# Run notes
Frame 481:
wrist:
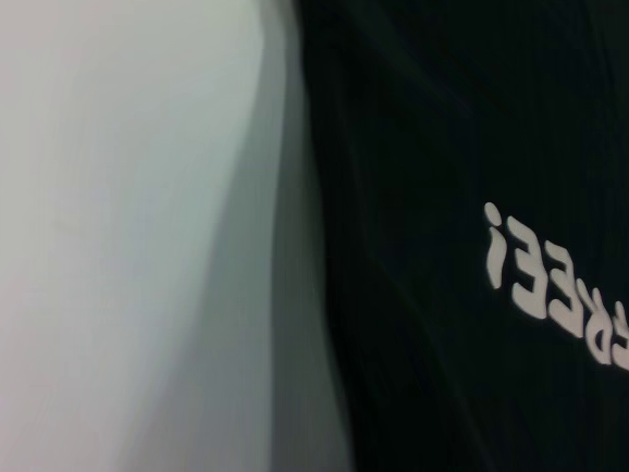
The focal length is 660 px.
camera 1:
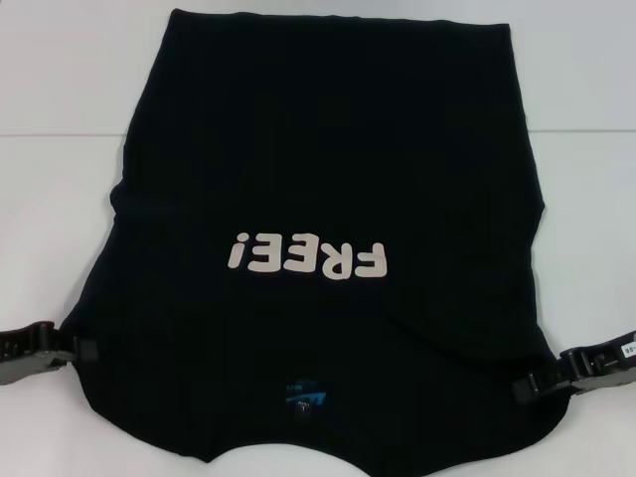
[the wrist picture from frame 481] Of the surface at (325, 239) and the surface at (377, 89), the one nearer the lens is the surface at (325, 239).
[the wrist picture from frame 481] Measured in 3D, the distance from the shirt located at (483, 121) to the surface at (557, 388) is 5.8 in.
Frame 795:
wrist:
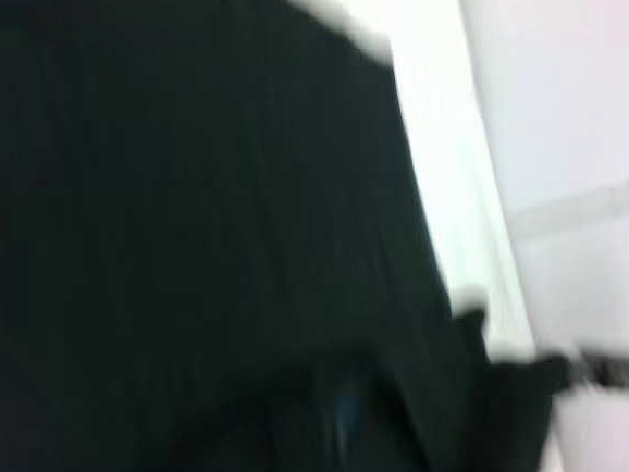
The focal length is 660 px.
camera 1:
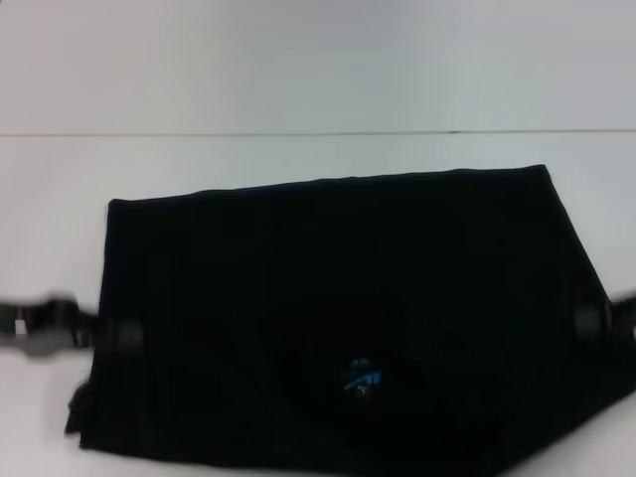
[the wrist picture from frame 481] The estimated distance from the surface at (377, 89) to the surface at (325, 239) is 3.2 in.
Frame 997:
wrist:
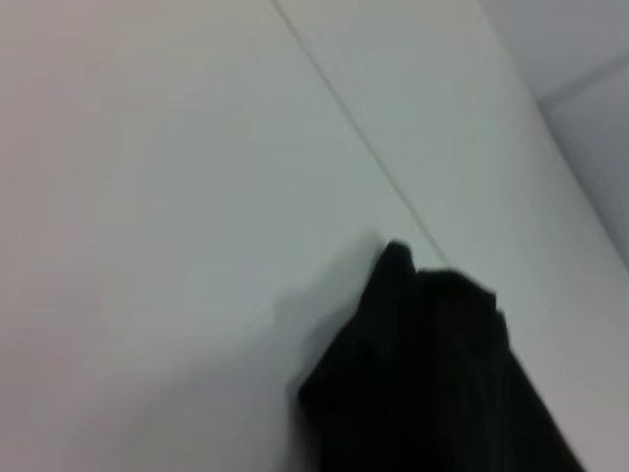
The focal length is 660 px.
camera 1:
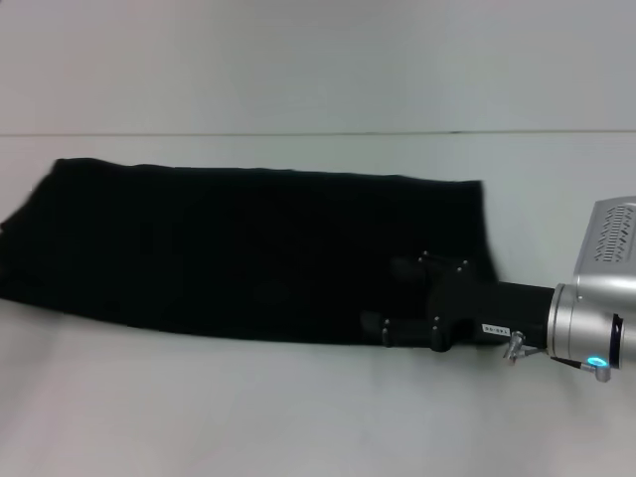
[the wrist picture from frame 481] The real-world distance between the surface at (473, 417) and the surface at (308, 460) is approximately 3.8 in.
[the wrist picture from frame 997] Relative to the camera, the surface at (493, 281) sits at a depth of 18.9 in.
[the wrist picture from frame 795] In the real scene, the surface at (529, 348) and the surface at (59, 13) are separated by 30.1 in, point to point.
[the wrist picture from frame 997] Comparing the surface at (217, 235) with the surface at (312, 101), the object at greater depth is the surface at (312, 101).
